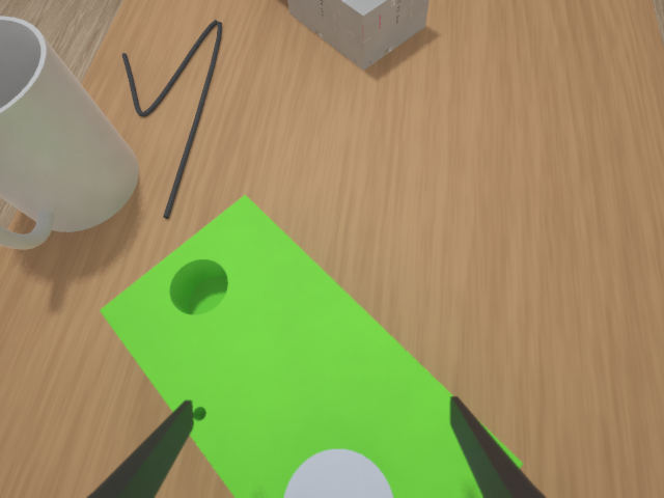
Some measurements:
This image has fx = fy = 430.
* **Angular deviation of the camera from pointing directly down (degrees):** 25
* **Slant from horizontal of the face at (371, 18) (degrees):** 89
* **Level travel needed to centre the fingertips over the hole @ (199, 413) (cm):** 6.9
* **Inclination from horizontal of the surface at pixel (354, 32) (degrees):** 90
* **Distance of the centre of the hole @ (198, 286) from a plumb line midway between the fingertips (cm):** 10.8
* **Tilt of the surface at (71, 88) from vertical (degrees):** 0
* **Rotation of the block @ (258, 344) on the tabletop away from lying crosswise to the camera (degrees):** 47
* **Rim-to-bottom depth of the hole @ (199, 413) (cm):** 1.3
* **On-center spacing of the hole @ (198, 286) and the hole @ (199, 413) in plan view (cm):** 7.0
